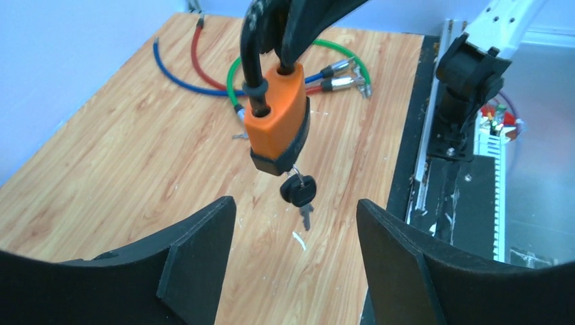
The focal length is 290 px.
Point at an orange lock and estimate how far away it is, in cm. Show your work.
Location: (278, 131)
Endpoints: (276, 64), (276, 175)
Apparent size = 175 - 64 = 111 px
Physical size ≈ 5.5 cm
Distance = focal length × physical size / apparent size = 290 × 5.5 / 111 = 14.4 cm
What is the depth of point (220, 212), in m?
0.125
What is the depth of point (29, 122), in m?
0.589
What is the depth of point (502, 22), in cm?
37.5
